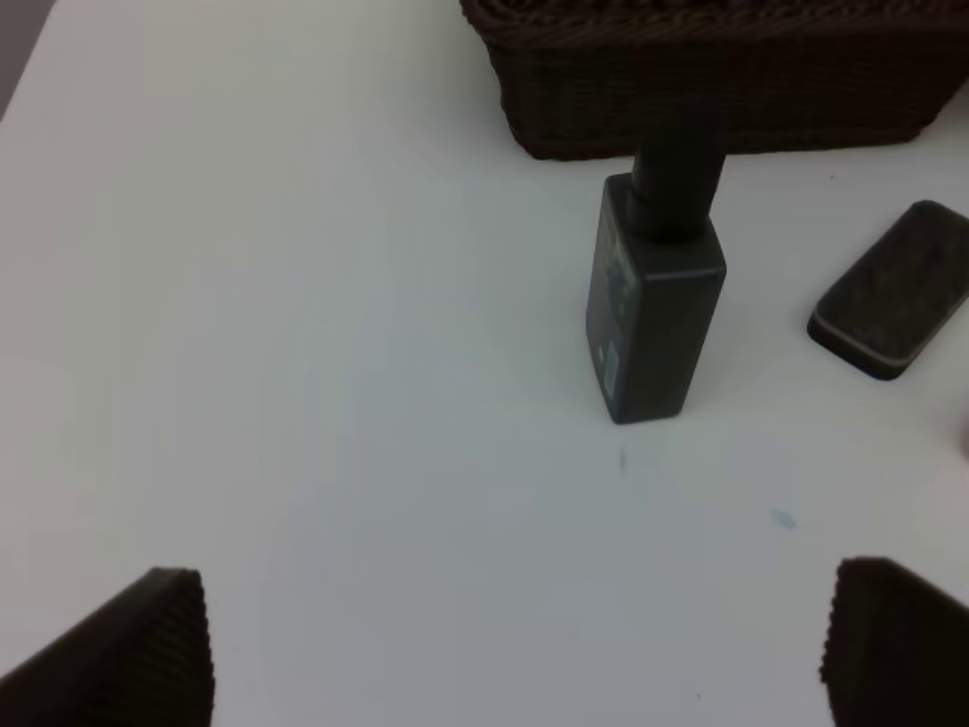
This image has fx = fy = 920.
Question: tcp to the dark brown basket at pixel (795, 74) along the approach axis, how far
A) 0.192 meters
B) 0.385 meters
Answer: B

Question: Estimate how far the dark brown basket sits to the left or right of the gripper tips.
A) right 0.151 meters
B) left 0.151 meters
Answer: A

